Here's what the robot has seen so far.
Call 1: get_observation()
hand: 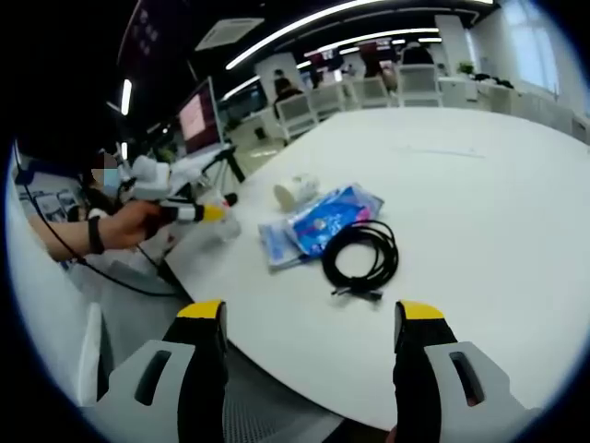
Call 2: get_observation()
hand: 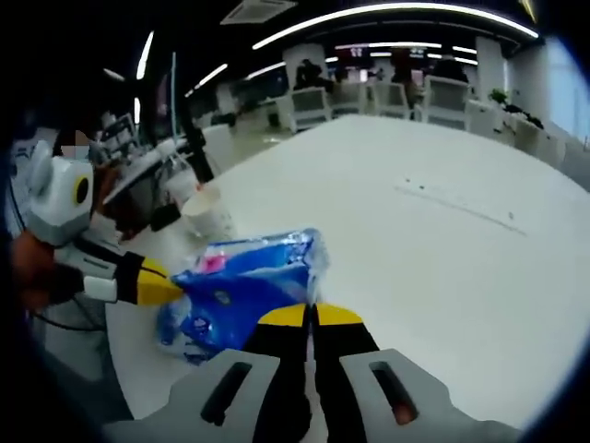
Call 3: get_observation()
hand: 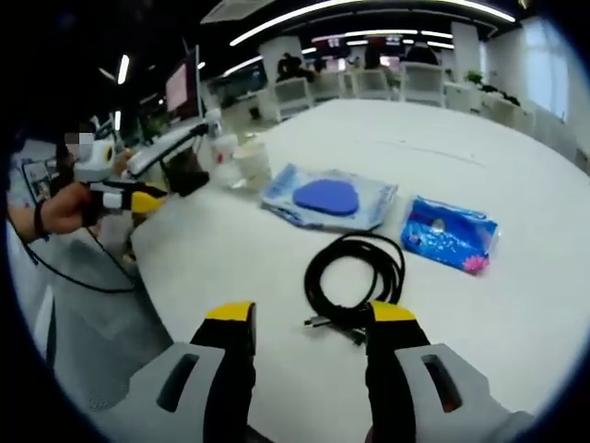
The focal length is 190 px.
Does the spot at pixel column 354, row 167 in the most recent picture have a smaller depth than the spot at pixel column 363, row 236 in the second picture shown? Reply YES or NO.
NO
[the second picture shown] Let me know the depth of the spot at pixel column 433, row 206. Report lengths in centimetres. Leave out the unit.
27.0
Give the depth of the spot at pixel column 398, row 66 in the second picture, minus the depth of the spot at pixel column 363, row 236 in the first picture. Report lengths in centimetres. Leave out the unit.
173.2
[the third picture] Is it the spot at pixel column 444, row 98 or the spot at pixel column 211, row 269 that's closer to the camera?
spot at pixel column 211, row 269
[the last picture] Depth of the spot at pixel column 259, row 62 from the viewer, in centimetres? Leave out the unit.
314.6
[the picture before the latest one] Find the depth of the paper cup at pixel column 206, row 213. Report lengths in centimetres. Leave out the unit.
23.4
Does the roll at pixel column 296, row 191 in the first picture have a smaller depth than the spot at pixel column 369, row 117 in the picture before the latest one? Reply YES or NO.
YES
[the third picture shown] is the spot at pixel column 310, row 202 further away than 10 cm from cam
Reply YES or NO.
YES
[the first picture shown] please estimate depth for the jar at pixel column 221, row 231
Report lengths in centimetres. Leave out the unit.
39.0
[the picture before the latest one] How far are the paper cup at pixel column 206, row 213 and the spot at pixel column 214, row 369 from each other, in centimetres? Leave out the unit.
22.0
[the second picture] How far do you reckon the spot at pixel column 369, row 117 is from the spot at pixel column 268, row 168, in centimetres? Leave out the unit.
63.4
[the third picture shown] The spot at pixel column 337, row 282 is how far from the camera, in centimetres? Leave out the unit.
20.4
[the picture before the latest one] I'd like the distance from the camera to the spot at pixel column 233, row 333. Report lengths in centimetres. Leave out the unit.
13.5
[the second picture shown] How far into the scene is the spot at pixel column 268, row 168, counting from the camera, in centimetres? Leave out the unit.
51.0
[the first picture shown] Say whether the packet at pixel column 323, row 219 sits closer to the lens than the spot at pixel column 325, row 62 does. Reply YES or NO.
YES
